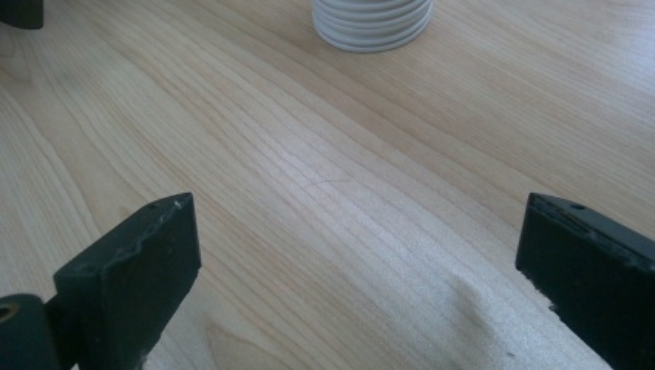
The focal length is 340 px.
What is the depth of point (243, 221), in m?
0.150
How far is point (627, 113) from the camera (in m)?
0.154
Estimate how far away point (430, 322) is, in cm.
12.1
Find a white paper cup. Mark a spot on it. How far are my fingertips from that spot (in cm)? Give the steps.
Where the fingertips would meet: pixel (353, 210), depth ≈ 11.2 cm
White paper cup: pixel (365, 26), depth ≈ 17.9 cm
Ahead = object depth − fingertip depth = 17.9 − 11.2 = 6.7 cm
Right of the fingertips ≈ 1.2 cm
Down from the fingertips ≈ -9.4 cm
Distance = √(ahead² + right² + down²) = √(6.7² + 1.2² + (-9.4)²) = 11.6 cm
